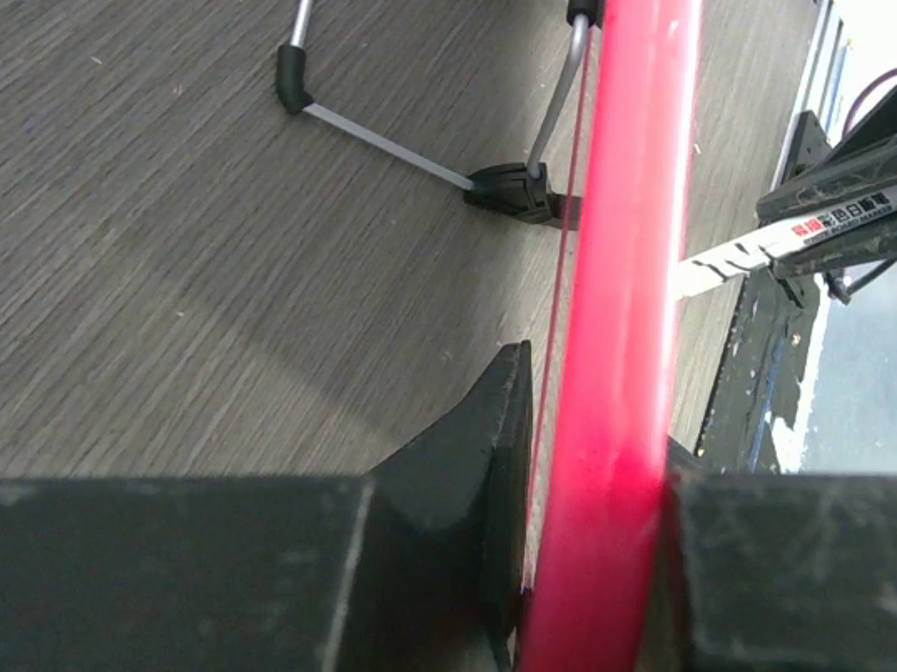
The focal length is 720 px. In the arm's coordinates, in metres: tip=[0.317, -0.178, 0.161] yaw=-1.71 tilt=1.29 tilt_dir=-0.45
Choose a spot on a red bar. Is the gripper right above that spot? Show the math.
Red bar: pixel (618, 363)
Where the gripper would land: (236, 408)
Gap right in the picture: about -0.057 m, ignoring height (the point only appears right of the landing spot because of the viewpoint)
Gap up in the picture: about -0.014 m, ignoring height (the point only appears above the landing spot because of the viewpoint)
Picture right, in the arm's axes = (cos(yaw), sin(yaw)) = (cos(-1.71), sin(-1.71)) = (-0.139, -0.990)
Picture up, in the arm's axes = (-sin(yaw), cos(yaw)) = (0.990, -0.139)
Move = gap right * picture right + gap up * picture up = -0.057 * (-0.139, -0.990) + (-0.014) * (0.990, -0.139) = (-0.006, 0.058) m
Goal = tip + move = (0.317, -0.178) + (-0.006, 0.058) = (0.311, -0.120) m
Length of the move = sqrt((-0.006)^2 + 0.058^2) = 0.058 m
Lined up (within 0.02 m)? 0.058 >= 0.02, so no
